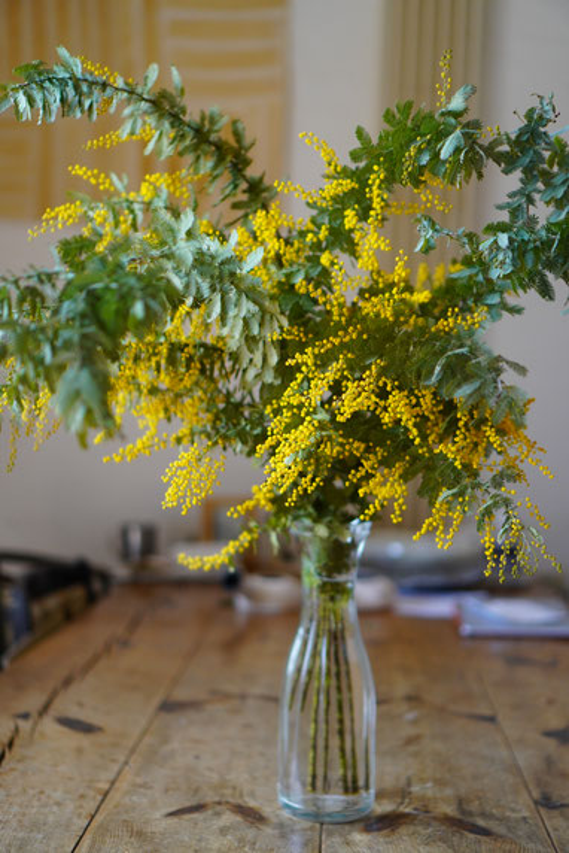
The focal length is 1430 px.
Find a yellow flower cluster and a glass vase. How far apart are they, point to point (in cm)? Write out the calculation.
Yellow flower cluster: pixel (222, 554), depth: about 126.1 cm
Glass vase: pixel (329, 689), depth: about 122.9 cm
Difference in the image plane: about 14.8 cm
Depth difference = 126.1 - 122.9 = 3.2 cm
Straight-line distance = sqrt(difference in the image plane^2 + depth difference^2) = sqrt(14.8^2 + 3.2^2) = 15.1 cm
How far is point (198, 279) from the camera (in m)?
1.079
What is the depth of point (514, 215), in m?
1.117
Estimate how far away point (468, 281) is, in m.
1.141
